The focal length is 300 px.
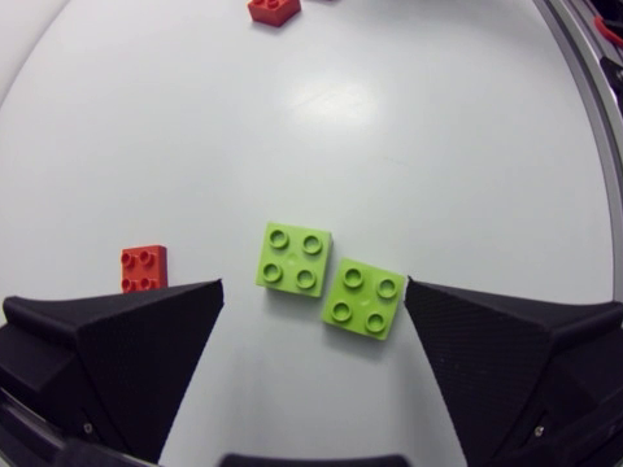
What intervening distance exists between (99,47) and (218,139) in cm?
26.4

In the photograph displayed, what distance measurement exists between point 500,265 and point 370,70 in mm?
149

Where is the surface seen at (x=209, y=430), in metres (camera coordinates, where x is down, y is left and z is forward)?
(0.120, 0.061, 0.142)

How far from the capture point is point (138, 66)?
21.0cm

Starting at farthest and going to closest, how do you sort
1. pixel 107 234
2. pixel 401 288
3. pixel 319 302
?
pixel 107 234, pixel 319 302, pixel 401 288

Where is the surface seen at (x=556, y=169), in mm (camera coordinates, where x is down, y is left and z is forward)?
(-39, -166, 145)

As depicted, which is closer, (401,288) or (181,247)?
(401,288)

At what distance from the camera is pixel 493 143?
155 millimetres

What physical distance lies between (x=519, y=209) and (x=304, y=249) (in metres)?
0.130

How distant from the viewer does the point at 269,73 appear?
7.28 inches

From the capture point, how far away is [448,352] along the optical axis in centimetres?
7.9

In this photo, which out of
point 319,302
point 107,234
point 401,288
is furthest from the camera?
point 107,234

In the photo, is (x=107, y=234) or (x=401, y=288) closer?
(x=401, y=288)

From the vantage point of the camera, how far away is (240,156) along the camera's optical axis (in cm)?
17.3

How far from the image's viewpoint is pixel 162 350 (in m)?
0.069

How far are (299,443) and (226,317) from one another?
0.276 ft

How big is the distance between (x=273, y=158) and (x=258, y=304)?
84 mm

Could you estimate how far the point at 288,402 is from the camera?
14.1 centimetres

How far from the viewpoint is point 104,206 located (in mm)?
181

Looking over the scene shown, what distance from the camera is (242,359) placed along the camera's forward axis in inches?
5.87

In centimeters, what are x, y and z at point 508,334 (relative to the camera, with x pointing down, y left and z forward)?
(2.4, -4.4, 5.3)

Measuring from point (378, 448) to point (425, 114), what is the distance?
7.87 inches

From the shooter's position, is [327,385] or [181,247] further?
[181,247]
